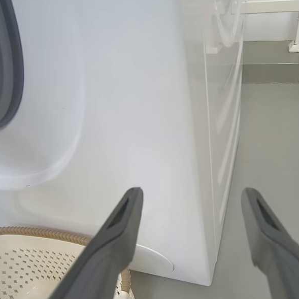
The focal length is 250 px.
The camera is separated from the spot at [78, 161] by 26.6 cm.
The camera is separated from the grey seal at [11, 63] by 23.7 cm.
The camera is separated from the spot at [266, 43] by 105.8 cm.
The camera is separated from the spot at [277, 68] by 89.0 cm.
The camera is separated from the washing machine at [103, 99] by 20.2 cm.
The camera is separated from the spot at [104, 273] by 6.9 cm.
